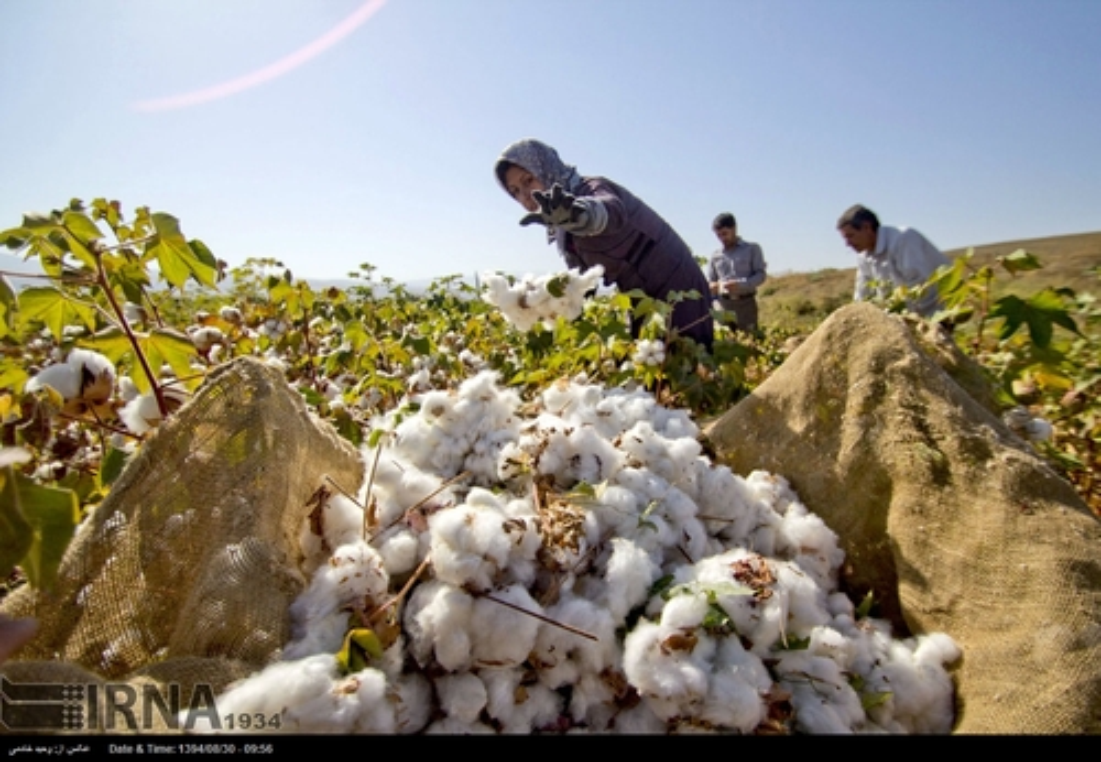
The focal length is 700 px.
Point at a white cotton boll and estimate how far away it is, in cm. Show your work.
Position in the image: (666, 668)
Edge pixels: (637, 626), (692, 703)
Size in pixels = √((692 - 637)² + (703 - 626)²) = 95 px
Real size ≈ 9.2 cm
Depth = focal length · real size / size in pixels = 700 · 9.2 / 95 = 67.8 cm
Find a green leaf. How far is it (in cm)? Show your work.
Position in the image: (1033, 316)
Edge pixels: (992, 313), (1073, 320)
Size in pixels = √((1073 - 992)² + (320 - 313)²) = 81 px
Real size ≈ 11.5 cm
Depth = focal length · real size / size in pixels = 700 · 11.5 / 81 = 99.4 cm
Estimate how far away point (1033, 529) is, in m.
0.788
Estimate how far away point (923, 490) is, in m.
0.867
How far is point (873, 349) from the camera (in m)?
0.956
